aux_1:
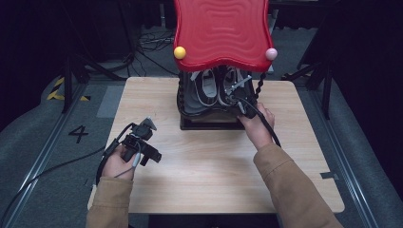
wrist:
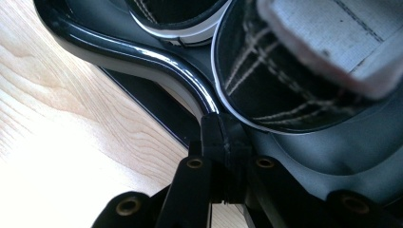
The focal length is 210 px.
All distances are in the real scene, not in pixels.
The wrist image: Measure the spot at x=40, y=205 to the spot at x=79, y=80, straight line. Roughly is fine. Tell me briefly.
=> It's about 129 mm.
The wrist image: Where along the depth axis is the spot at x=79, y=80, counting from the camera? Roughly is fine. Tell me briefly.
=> Roughly 228 mm from the viewpoint.
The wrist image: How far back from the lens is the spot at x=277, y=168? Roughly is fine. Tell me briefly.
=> Approximately 69 mm.
